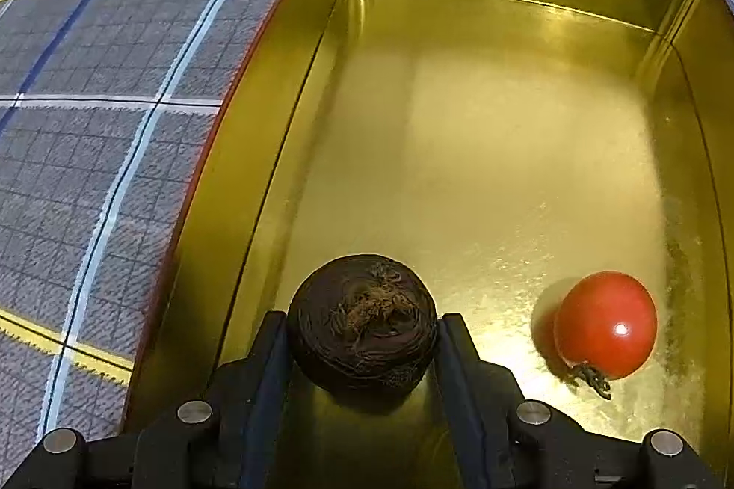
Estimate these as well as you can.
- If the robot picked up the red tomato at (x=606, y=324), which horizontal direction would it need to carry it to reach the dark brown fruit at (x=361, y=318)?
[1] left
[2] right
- 1
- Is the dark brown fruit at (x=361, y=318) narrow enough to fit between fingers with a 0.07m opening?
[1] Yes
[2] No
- 1
